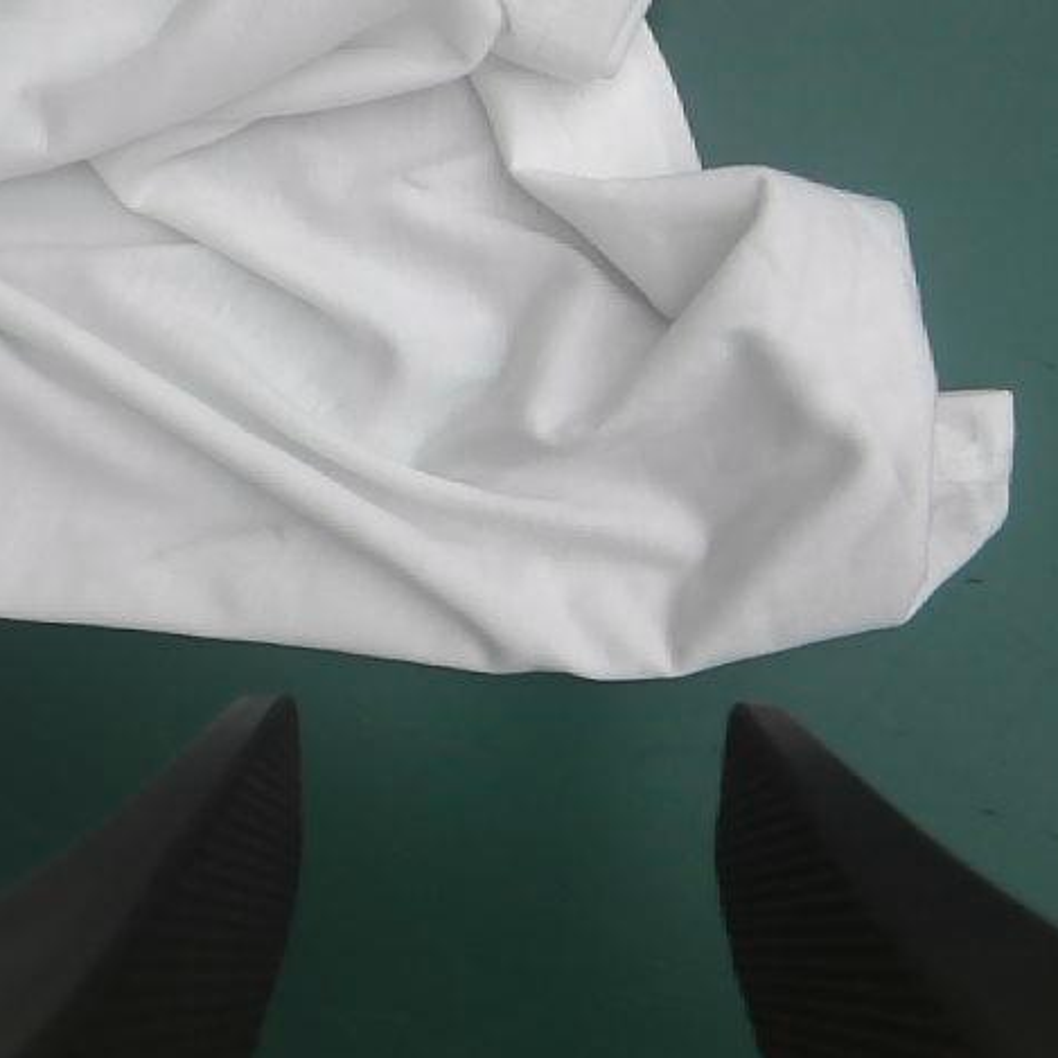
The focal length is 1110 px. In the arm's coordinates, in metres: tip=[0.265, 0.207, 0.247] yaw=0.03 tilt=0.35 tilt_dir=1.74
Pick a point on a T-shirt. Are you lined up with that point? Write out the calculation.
T-shirt: pixel (411, 362)
Spot straight below the gripper: (530, 613)
Error right in the image ~ -0.031 m
Error up in the image ~ 0.061 m
Image right, in the arm's axes = (cos(yaw), sin(yaw)) = (cos(0.03), sin(0.03)) = (1.000, 0.030)
Image up, in the arm's axes = (-sin(yaw), cos(yaw)) = (-0.030, 1.000)
Move = error right * image right + error up * image up = -0.031 * (1.000, 0.030) + 0.061 * (-0.030, 1.000) = (-0.033, 0.060) m
New position = tip + move = (0.265, 0.207) + (-0.033, 0.060) = (0.232, 0.267) m
Length of the move = sqrt((-0.033)**2 + 0.060**2) = 0.068 m
Lined up (within 0.02 m)? 0.068 >= 0.02, so no
